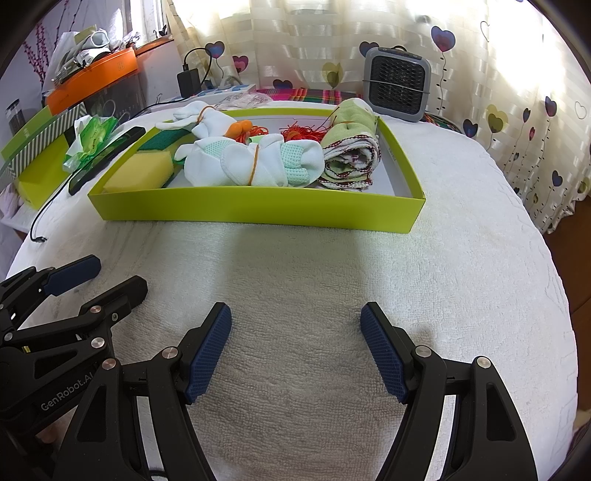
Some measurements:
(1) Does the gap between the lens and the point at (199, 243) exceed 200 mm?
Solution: Nope
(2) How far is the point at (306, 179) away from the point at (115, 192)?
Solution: 150 mm
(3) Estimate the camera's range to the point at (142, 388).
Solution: 56 mm
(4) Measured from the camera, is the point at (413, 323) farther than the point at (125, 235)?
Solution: Nope
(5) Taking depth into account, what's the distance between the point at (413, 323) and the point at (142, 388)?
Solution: 135 mm
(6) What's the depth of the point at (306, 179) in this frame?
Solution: 141 mm
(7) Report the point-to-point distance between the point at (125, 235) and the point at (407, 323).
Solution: 222 mm
